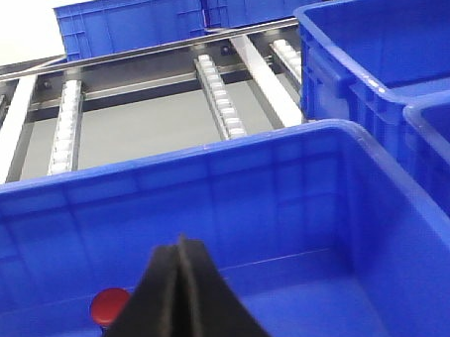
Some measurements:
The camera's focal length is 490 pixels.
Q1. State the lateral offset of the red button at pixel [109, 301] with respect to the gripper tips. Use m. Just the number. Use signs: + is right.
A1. -0.059

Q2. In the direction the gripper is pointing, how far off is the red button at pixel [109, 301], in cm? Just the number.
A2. 26.4

